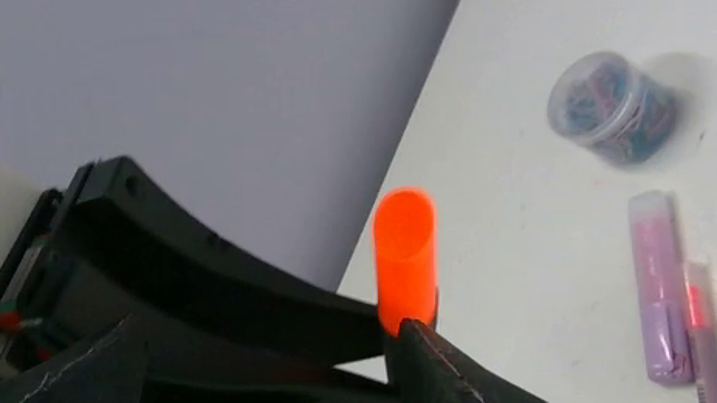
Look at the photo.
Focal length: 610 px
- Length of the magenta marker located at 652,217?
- 11.7 centimeters
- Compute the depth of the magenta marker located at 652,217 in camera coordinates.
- 36.8 centimeters
